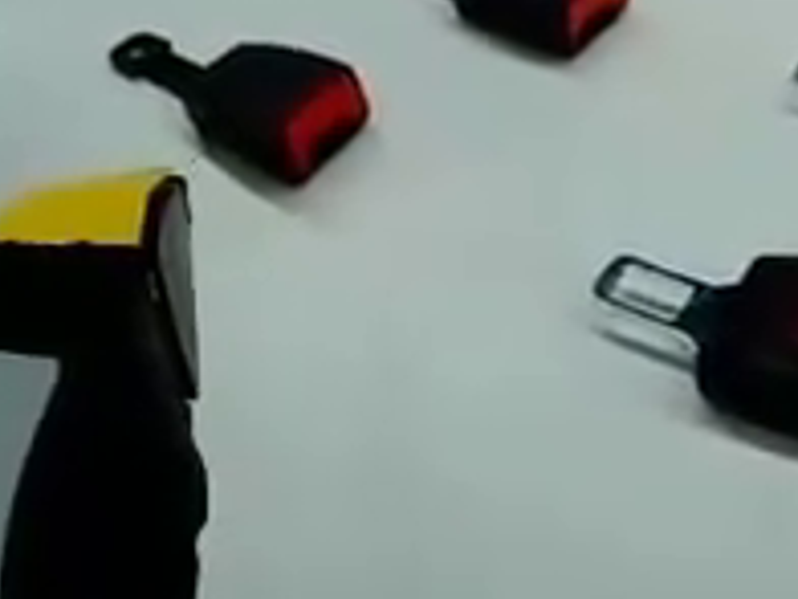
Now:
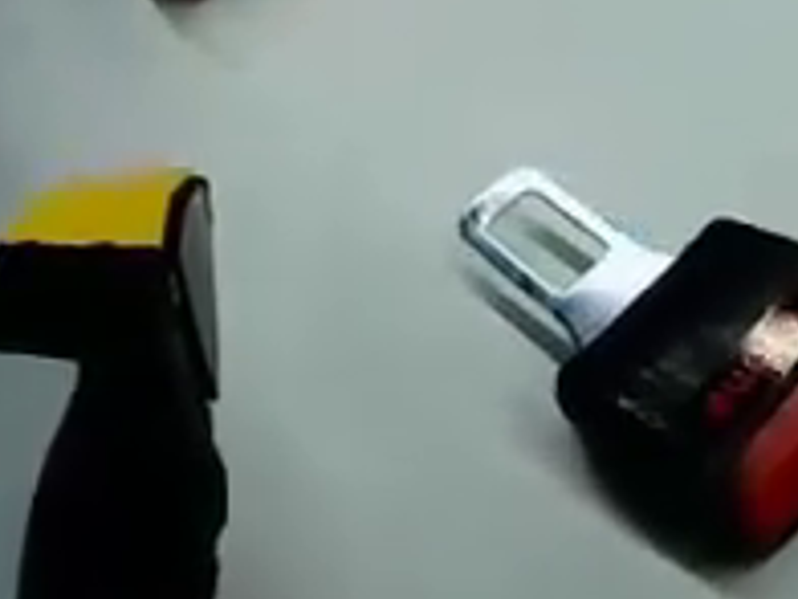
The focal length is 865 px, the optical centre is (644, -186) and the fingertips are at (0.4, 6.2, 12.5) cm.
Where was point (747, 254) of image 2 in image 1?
[785, 269]
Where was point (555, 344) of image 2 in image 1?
[668, 354]
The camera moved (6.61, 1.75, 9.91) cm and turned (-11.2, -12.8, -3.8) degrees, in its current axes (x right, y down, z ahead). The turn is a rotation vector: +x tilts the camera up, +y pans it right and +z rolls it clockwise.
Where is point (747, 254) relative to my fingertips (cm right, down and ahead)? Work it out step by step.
Match in image 1: (785, 269)
Lens distortion: large, but it mostly cancels out here
Without the rotation = (785, 269) rotated by (11.2, 12.8, 3.8) degrees = (949, 104)
Parallax in x = 949 - 747 = 202 px
Pixels from centre = 949 - 644 = 305 px
Depth = (focal length * move right - pixels from centre * move ahead) / parallax = (865 * 6.61 - 305 * 9.91) / 202 = (5717.65 - 3022.55) / 202 = 2695.1 / 202 = 13.3 cm
Right of the camera ~ 1.8 cm
Down from the camera ~ 7.5 cm
From the fingertips = (right, down, depth) - fingertips = (1.8, 7.5, 13.3) - (0.4, 6.2, 12.5) = (1.4, 1.3, 0.8) cm
Would the fingertips close on that exact spot? maybe
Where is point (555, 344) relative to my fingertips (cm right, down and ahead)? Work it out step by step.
Match in image 1: (668, 354)
Lens distortion: large, but it mostly cancels out here
Without the rotation = (668, 354) rotated by (11.2, 12.8, 3.8) degrees = (826, 159)
Parallax in x = 826 - 555 = 271 px
Pixels from centre = 826 - 644 = 182 px
Depth = (focal length * move right - pixels from centre * move ahead) / parallax = (865 * 6.61 - 182 * 9.91) / 271 = (5717.65 - 1803.62) / 271 = 3914.03 / 271 = 14.4 cm
Right of the camera ~ -1.7 cm
Down from the camera ~ 10.2 cm
From the fingertips = (right, down, depth) - fingertips = (-1.7, 10.2, 14.4) - (0.4, 6.2, 12.5) = (-2.1, 4.0, 1.9) cm
Would the fingertips close on that exact spot? no
